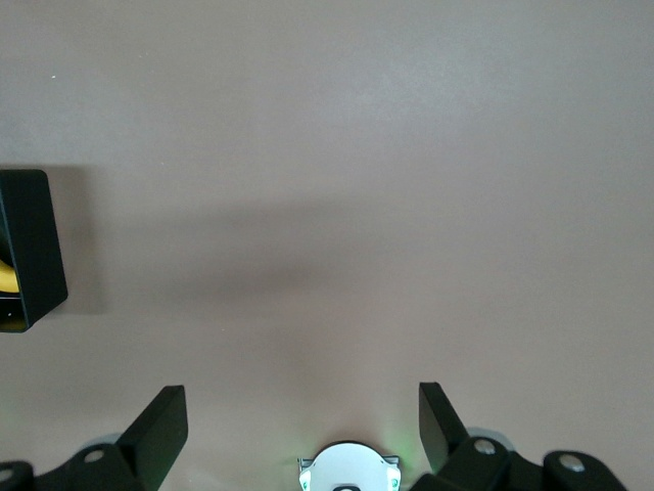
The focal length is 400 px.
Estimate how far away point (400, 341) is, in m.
0.671
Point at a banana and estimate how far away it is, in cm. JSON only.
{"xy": [7, 275], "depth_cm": 60.2}
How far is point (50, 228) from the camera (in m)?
0.631
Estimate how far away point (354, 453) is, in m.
0.708
